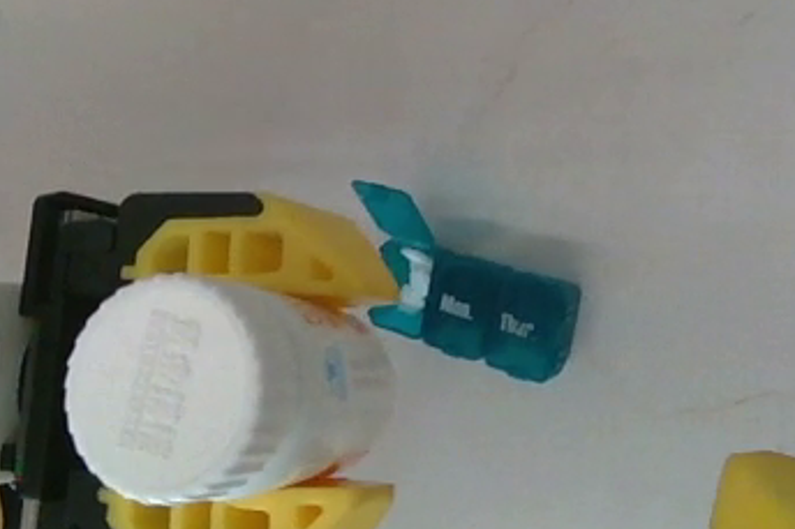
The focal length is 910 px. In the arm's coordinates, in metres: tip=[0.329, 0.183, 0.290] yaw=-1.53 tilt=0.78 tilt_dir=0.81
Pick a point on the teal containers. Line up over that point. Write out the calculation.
Teal containers: at (481, 306)
Spot straight below the gripper: (790, 301)
Offset right in the image ≈ -0.110 m
Offset up in the image ≈ -0.006 m
Image right, in the arm's axes = (cos(yaw), sin(yaw)) = (cos(-1.53), sin(-1.53)) = (0.041, -0.999)
Image up, in the arm's axes = (-sin(yaw), cos(yaw)) = (0.999, 0.041)
Move = offset right · image right + offset up · image up = -0.110 · (0.041, -0.999) + (-0.006) · (0.999, 0.041) = (-0.011, 0.110) m
Target = tip + move = (0.329, 0.183) + (-0.011, 0.110) = (0.318, 0.293) m
Distance to move = √((-0.011)² + 0.110²) = 0.111 m
Already lined up (within 0.02 m)? 0.111 ≥ 0.02, so no
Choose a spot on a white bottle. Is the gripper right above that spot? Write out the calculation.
White bottle: at (213, 393)
Spot straight below the gripper: (790, 301)
Offset right in the image ≈ -0.056 m
Offset up in the image ≈ -0.002 m
Image right, in the arm's axes = (cos(yaw), sin(yaw)) = (cos(-1.53), sin(-1.53)) = (0.041, -0.999)
Image up, in the arm's axes = (-sin(yaw), cos(yaw)) = (0.999, 0.041)
Move = offset right · image right + offset up · image up = -0.056 · (0.041, -0.999) + (-0.002) · (0.999, 0.041) = (-0.004, 0.056) m
Target = tip + move = (0.329, 0.183) + (-0.004, 0.056) = (0.325, 0.239) m
Distance to move = √((-0.004)² + 0.056²) = 0.056 m
Lined up (within 0.02 m)? 0.056 ≥ 0.02, so no
